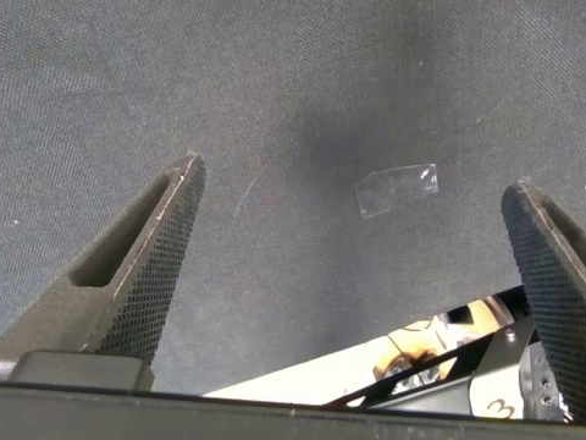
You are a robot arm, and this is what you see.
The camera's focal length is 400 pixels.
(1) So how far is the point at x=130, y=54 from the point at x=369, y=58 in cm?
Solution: 13.3
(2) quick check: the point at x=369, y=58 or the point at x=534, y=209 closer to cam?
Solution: point at x=534, y=209
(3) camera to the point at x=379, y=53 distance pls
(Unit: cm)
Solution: 22.8
